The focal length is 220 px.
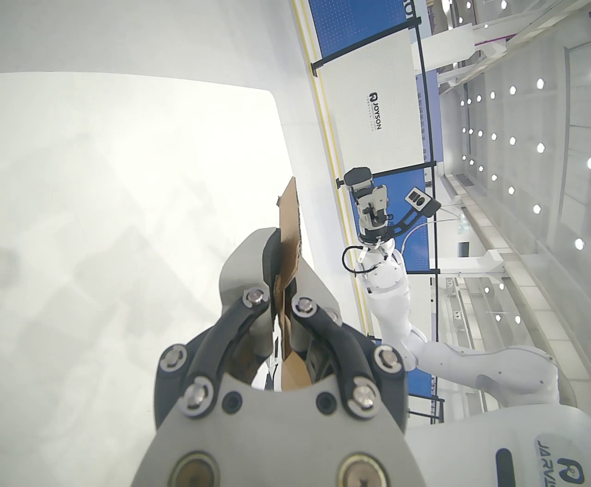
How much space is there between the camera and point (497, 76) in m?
3.99

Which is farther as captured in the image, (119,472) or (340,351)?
(119,472)

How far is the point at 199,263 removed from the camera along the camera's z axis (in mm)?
381

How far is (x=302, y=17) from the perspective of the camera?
2.39 meters

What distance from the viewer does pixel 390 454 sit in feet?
0.15

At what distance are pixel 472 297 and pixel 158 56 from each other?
668.4 cm

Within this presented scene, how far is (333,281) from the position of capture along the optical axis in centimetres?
278.3

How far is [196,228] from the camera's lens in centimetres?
37.8

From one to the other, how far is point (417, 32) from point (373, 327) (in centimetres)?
428.6

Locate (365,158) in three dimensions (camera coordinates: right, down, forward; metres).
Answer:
(1.066, -1.148, 2.809)

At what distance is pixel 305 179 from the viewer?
2.24 m

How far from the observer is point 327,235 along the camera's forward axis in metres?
2.70

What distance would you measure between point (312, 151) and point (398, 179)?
1.19 metres

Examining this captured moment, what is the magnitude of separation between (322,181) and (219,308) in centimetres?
251.4

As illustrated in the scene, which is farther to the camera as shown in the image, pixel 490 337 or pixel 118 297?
pixel 490 337

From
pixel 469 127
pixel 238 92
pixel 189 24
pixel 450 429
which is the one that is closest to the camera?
pixel 450 429

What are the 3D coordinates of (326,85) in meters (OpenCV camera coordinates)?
(0.543, -1.995, 2.643)
